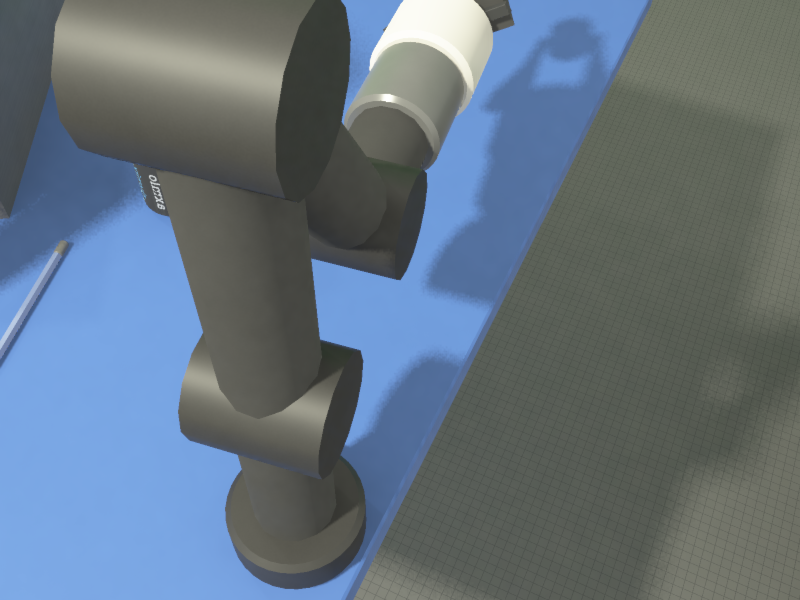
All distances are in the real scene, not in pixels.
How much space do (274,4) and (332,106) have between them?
0.161 feet

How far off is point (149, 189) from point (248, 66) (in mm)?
491

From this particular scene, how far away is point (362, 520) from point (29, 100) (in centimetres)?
51.1

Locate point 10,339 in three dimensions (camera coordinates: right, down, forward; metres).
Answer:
(-0.292, 0.030, 0.649)

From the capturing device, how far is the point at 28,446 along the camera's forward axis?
0.600 meters

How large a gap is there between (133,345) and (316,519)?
228mm

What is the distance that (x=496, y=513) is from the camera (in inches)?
53.10

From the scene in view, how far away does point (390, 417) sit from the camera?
0.618 meters

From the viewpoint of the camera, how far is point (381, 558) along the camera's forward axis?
4.271 feet

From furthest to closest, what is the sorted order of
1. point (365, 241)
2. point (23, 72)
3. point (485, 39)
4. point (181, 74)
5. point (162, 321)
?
point (23, 72) → point (162, 321) → point (485, 39) → point (365, 241) → point (181, 74)

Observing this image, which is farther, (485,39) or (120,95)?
(485,39)

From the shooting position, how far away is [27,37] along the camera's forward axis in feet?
2.579

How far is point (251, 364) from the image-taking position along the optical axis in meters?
0.371

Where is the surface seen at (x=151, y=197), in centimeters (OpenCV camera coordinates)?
(-20.6, -8.5, 71.5)

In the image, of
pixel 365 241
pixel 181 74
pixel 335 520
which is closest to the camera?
pixel 181 74

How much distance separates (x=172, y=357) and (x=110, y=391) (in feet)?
0.164

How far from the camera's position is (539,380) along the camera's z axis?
150.1cm

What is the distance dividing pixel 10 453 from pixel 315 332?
1.059 ft

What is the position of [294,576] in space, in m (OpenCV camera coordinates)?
(-0.063, 0.166, 0.520)

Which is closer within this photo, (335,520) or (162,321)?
(335,520)

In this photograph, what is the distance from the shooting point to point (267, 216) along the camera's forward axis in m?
0.305

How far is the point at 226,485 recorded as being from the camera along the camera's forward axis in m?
0.584

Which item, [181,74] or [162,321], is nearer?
[181,74]
